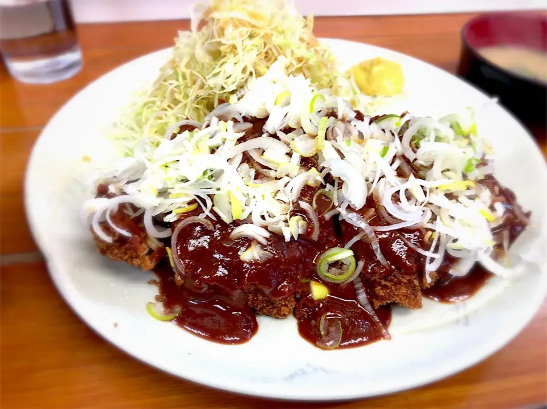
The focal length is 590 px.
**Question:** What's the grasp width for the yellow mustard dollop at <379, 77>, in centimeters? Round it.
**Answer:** 4

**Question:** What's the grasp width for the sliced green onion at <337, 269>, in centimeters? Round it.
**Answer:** 2

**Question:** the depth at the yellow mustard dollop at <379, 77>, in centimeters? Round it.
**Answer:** 39

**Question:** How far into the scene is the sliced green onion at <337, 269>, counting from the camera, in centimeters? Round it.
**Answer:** 28

